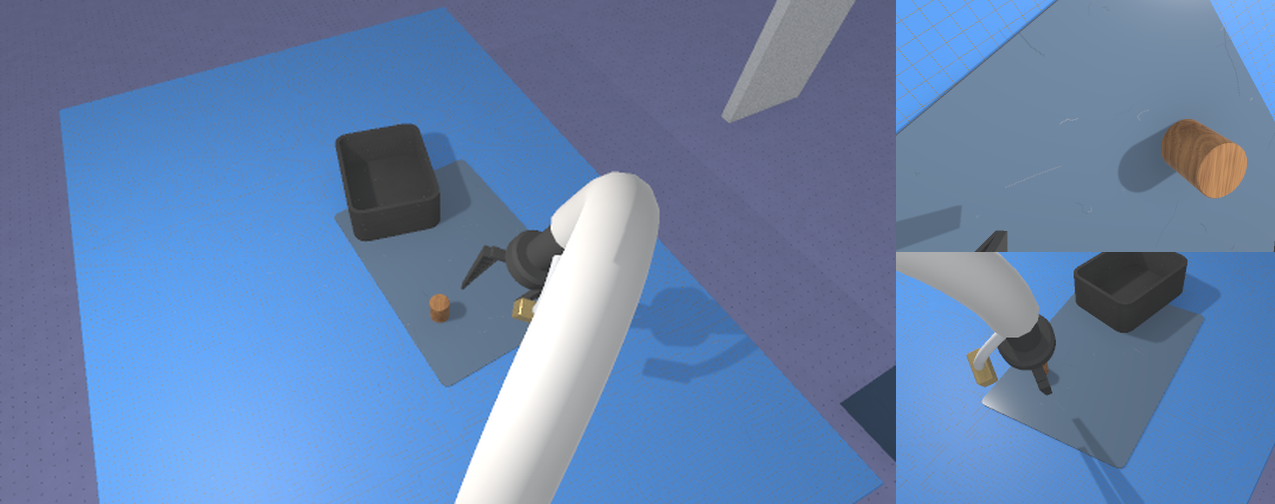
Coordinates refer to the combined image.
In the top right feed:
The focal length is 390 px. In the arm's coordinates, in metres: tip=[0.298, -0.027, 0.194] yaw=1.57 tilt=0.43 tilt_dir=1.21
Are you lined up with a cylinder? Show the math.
Cylinder: at (1204, 158)
Going straight down, the gripper lands at: (1059, 137)
Gap right in the picture ≈ 0.066 m
Gap up in the picture ≈ -0.005 m
Picture right, in the arm's axes = (cos(yaw), sin(yaw)) = (cos(1.57), sin(1.57)) = (0.001, 1.000)
Picture up, in the arm's axes = (-sin(yaw), cos(yaw)) = (-1.000, 0.001)
Move = gap right · picture right + gap up · picture up = 0.066 · (0.001, 1.000) + (-0.005) · (-1.000, 0.001) = (0.005, 0.066) m
New position = tip + move = (0.298, -0.027) + (0.005, 0.066) = (0.303, 0.039) m
Length of the move = √(0.005² + 0.066²) = 0.066 m
Lined up (within 0.02 m)? 0.066 ≥ 0.02, so no
